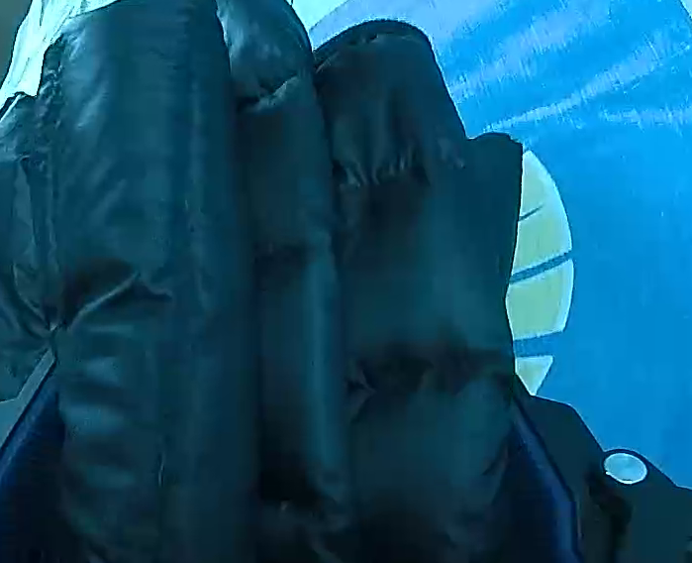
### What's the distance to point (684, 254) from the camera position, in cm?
11.1 cm.

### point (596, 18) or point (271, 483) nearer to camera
Should be point (271, 483).

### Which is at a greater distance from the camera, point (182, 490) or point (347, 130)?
That would be point (347, 130).

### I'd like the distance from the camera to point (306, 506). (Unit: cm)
It's roughly 9.3 cm from the lens.

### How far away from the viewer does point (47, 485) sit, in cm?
8.8 cm.

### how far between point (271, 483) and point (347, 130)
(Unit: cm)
Around 6.7 cm, point to point.

